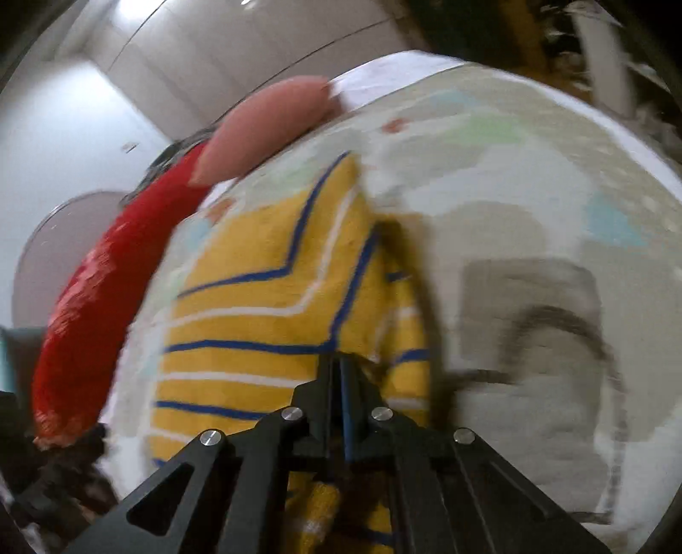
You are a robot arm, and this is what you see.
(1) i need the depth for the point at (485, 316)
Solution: Roughly 0.122 m.
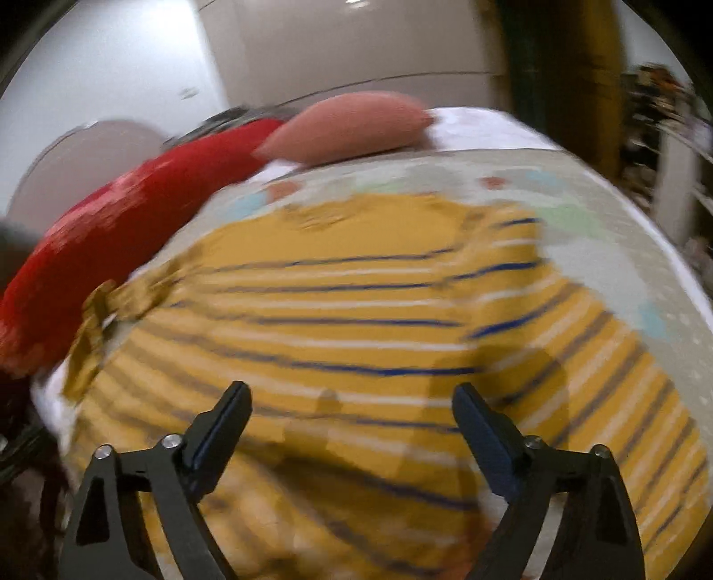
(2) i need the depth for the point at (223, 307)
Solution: Roughly 0.274 m.
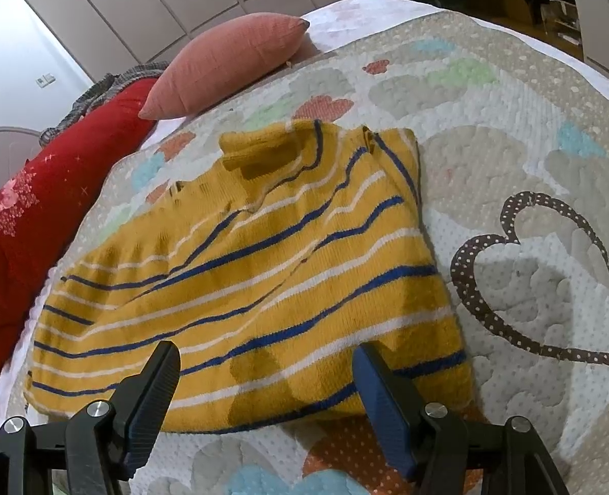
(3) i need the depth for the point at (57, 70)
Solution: Roughly 1.439 m.
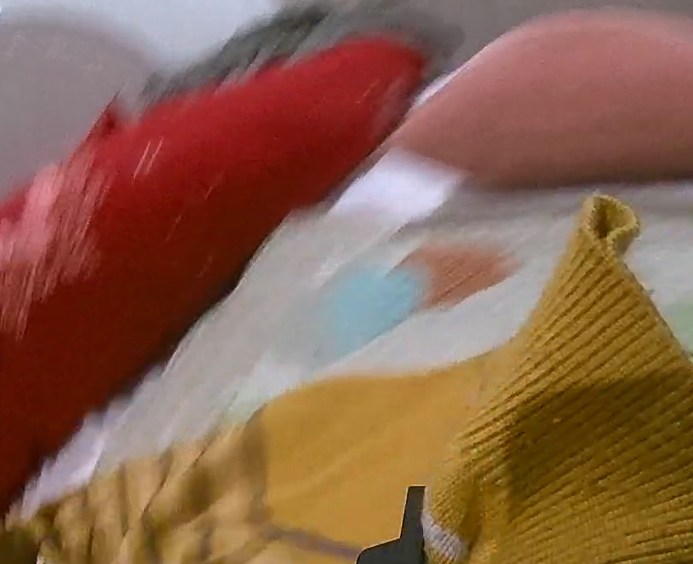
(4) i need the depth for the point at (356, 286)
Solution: Roughly 0.482 m.
